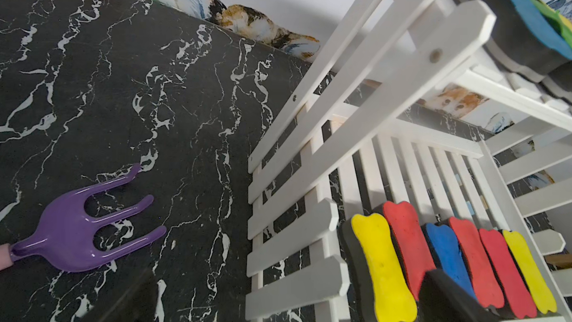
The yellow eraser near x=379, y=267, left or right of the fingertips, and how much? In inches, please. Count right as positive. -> 2.5
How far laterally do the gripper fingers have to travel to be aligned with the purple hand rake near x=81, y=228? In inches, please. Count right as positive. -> -7.4
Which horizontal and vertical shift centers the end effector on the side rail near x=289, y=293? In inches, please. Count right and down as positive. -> (0.0, 4.5)
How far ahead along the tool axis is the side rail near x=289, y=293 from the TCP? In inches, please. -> 2.9
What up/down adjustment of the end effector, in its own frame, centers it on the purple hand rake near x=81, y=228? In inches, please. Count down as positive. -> 4.1
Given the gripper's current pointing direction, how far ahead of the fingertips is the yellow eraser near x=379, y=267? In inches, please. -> 2.9
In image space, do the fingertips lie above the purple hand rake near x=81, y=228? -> no
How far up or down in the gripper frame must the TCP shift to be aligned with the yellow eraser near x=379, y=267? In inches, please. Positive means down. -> 3.4
